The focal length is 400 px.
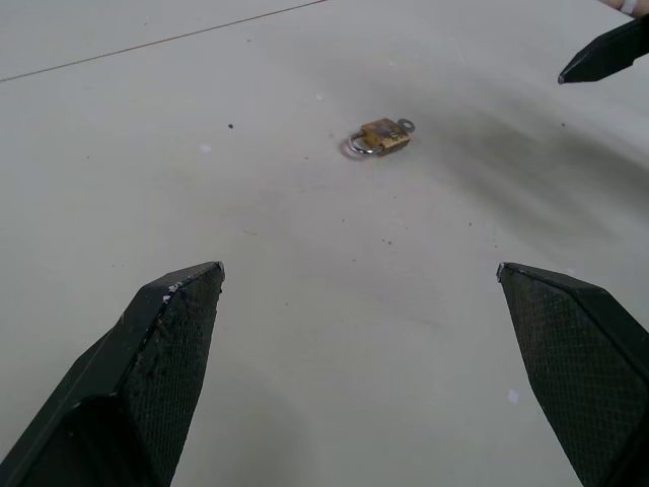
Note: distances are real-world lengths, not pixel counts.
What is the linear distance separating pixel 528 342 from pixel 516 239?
0.494 feet

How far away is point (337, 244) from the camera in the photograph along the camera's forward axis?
193 mm

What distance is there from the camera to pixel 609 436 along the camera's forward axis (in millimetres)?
63

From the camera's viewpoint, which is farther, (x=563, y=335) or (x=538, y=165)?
(x=538, y=165)

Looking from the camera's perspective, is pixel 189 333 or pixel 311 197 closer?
pixel 189 333

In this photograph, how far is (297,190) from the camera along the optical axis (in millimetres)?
210

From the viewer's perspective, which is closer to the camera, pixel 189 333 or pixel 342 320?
pixel 189 333

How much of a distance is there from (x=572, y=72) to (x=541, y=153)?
0.057 meters

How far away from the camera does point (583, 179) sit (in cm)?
27.8

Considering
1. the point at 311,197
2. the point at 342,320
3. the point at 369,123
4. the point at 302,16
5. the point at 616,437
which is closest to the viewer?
the point at 616,437

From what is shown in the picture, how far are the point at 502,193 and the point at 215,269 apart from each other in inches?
8.10

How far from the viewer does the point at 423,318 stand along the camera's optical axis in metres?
0.174

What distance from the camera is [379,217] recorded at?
8.30 inches

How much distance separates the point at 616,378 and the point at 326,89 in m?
0.248

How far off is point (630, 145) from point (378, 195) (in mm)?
251

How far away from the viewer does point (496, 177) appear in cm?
25.6

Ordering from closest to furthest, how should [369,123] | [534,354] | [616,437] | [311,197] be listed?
[616,437]
[534,354]
[311,197]
[369,123]

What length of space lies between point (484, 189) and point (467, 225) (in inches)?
1.49

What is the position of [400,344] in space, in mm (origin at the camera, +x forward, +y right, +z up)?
(163, 30, -40)

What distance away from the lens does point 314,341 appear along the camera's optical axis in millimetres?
152

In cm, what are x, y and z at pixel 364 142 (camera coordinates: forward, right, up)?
(24.5, 2.4, 6.4)

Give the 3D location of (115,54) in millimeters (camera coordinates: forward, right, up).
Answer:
(250, -134, 122)

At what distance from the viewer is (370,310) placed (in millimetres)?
172
